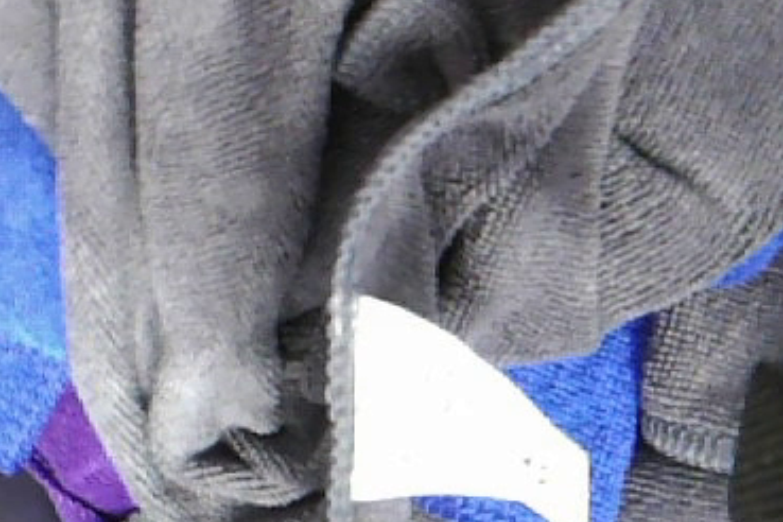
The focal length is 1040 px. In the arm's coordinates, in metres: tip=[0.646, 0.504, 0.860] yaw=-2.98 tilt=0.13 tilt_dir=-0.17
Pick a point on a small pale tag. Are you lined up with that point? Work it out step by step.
Small pale tag: pixel (448, 425)
Going straight down, the gripper lands at: (346, 369)
Offset right in the image: about 0.014 m
Offset up in the image: about -0.007 m
Image right, in the arm's axes = (cos(yaw), sin(yaw)) = (cos(-2.98), sin(-2.98)) = (-0.987, -0.161)
Image up, in the arm's axes = (-sin(yaw), cos(yaw)) = (0.161, -0.987)
Move = offset right * image right + offset up * image up = 0.014 * (-0.987, -0.161) + (-0.007) * (0.161, -0.987) = (-0.015, 0.005) m
Target = tip + move = (0.646, 0.504) + (-0.015, 0.005) = (0.631, 0.509) m
Length of the move = sqrt((-0.015)^2 + 0.005^2) = 0.016 m
Lined up (within 0.02 m)? 0.016 < 0.02, so yes
